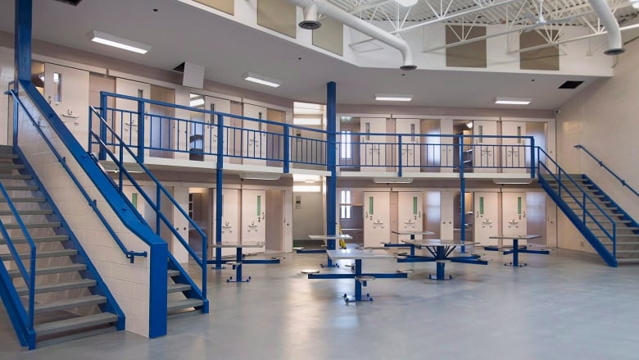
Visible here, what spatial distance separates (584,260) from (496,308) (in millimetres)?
7718

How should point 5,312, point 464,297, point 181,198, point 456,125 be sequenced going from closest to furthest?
point 5,312 < point 464,297 < point 181,198 < point 456,125

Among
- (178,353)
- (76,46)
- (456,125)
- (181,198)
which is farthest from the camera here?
(456,125)

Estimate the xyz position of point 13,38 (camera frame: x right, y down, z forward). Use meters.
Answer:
(-6.64, -3.08, 9.93)

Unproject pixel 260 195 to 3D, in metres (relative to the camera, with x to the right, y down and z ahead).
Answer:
(-1.96, 0.51, 15.07)

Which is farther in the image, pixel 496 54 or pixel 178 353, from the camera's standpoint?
pixel 496 54

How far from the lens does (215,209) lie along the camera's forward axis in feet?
47.0

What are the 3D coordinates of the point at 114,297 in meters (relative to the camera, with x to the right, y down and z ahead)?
(-2.70, 1.54, 6.02)

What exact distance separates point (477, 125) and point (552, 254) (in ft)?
17.9

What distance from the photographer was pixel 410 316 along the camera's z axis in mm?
6684

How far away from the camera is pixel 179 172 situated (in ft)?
43.0

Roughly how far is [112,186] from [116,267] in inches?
45.8

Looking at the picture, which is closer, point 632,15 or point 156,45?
point 156,45

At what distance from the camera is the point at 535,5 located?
40.0 feet

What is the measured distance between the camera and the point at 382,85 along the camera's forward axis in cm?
1493

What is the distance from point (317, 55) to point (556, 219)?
1132cm

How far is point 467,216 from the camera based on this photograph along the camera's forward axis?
20672 millimetres

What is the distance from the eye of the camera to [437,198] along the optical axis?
19531 millimetres

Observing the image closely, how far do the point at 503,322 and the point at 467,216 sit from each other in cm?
1487

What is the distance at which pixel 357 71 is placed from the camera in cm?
1345

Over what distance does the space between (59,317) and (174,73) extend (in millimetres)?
8300

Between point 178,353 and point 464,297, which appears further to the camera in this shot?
point 464,297

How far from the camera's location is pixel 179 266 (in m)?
7.13
